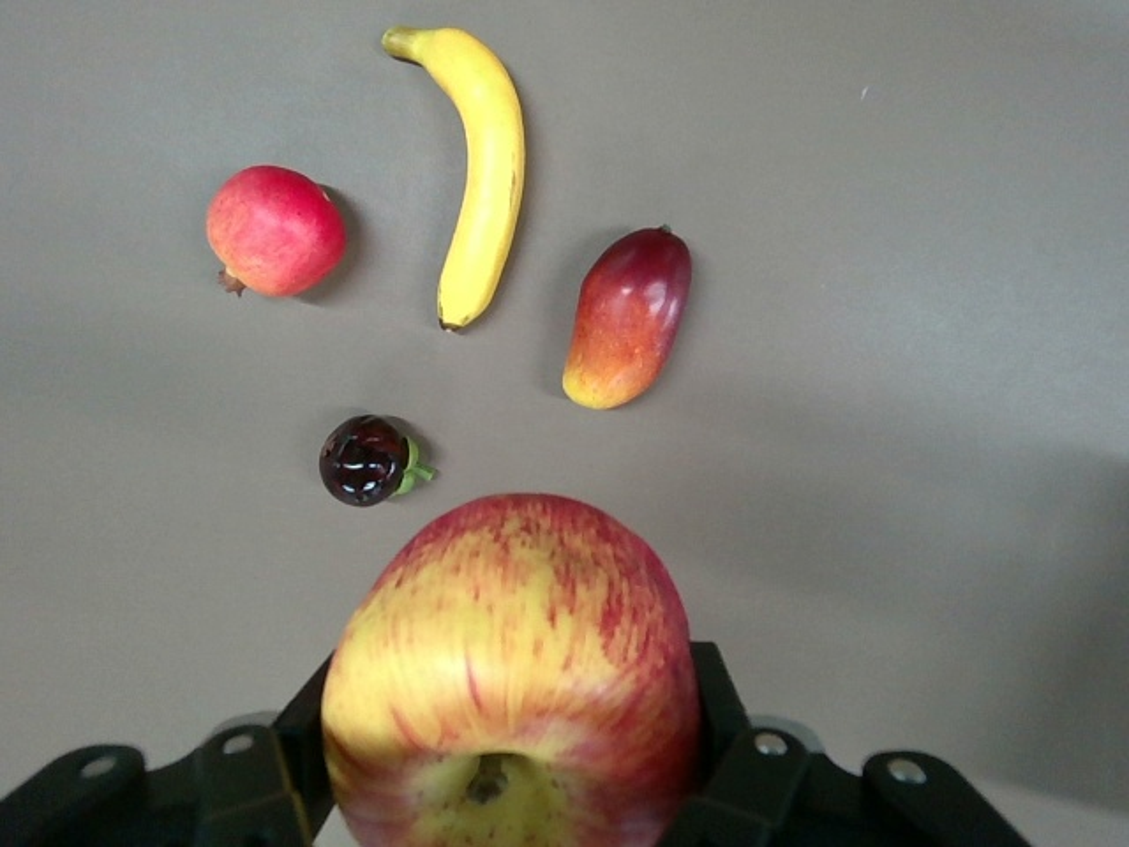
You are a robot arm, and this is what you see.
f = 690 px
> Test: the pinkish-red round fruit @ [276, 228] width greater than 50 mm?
Yes
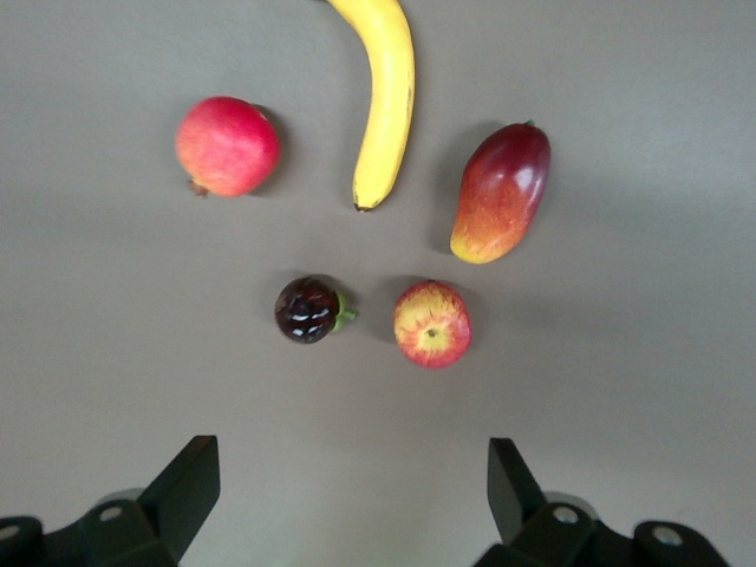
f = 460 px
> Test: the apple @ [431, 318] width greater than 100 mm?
No
